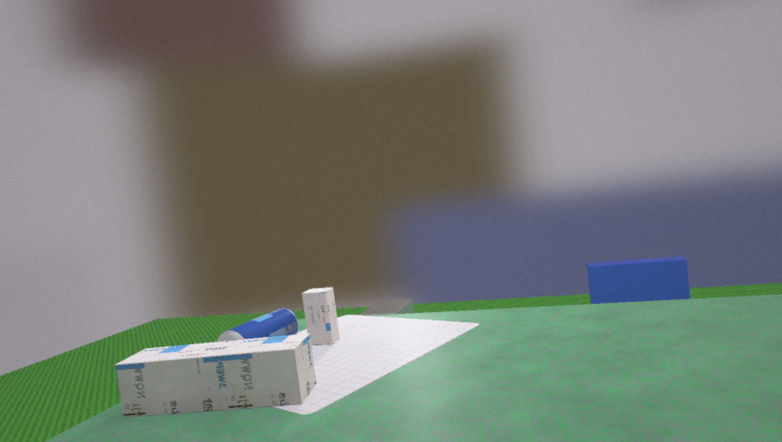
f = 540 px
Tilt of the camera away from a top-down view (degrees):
87°
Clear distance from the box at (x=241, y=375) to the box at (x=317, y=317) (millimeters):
164 mm
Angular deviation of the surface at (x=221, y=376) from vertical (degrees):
0°
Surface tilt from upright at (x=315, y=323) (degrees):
0°
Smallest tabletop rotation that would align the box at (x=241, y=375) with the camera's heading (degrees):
82°
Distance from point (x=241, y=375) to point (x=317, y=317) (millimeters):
226 mm
